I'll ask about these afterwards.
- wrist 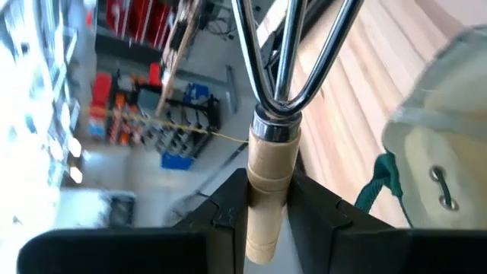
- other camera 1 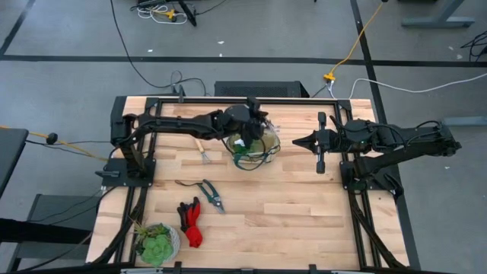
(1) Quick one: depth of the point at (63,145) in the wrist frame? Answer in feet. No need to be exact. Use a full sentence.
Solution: The depth at the point at (63,145) in the wrist frame is 14 feet.
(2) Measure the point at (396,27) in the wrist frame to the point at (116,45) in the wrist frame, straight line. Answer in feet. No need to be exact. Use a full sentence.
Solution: The Euclidean distance from the point at (396,27) in the wrist frame to the point at (116,45) in the wrist frame measures 18 feet.
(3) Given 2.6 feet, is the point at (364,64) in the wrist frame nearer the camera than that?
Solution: Yes
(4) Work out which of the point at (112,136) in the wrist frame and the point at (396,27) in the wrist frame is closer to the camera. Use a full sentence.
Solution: Of the point at (396,27) in the wrist frame and the point at (112,136) in the wrist frame, the one nearer the lens is the point at (396,27) in the wrist frame.
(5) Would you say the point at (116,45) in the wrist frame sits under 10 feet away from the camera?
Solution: No
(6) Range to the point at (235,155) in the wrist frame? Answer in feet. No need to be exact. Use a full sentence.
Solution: Looking through the camera, the point at (235,155) in the wrist frame is about 8 feet away.
